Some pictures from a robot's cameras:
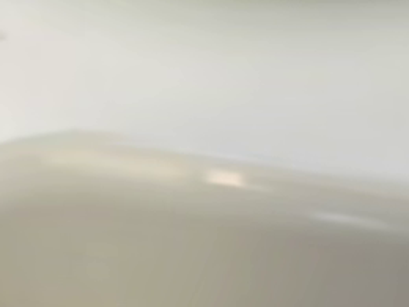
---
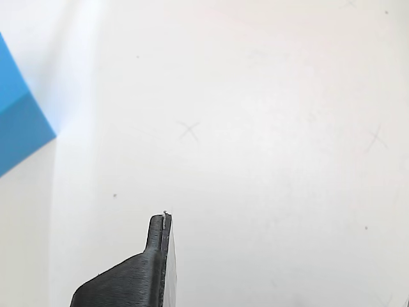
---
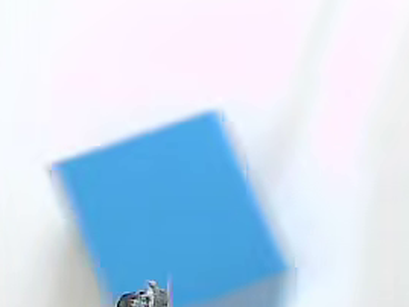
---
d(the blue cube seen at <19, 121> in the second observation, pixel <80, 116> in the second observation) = 1.9 inches
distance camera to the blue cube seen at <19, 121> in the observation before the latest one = 7.5 inches
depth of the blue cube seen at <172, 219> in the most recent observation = 11.0 inches
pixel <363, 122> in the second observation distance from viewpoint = 9.6 inches
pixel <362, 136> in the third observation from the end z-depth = 12.2 inches
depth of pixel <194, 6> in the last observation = 14.2 inches
